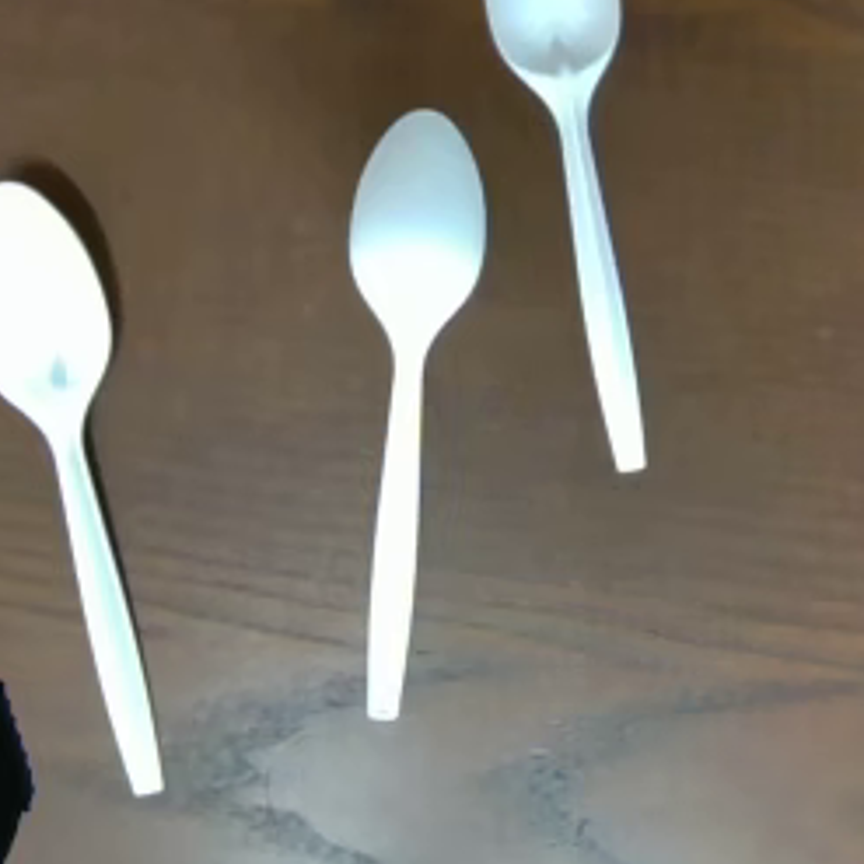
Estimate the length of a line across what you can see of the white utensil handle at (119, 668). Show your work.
Physical size ~ 9.9 cm
Edge pixels: (70, 438), (147, 794)
Size in the image = sqrt((147 - 70)**2 + (794 - 438)**2) = 364 px
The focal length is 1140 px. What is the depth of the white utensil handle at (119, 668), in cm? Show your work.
Distance = focal length * physical size / size in the image = 1140 * 9.9 / 364 = 31.0 cm
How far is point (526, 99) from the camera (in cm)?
32.3
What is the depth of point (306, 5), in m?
0.32
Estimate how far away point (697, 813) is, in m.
0.32
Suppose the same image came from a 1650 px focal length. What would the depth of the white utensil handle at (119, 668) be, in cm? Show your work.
Distance = focal length * physical size / size in the image = 1650 * 9.9 / 364 = 44.9 cm
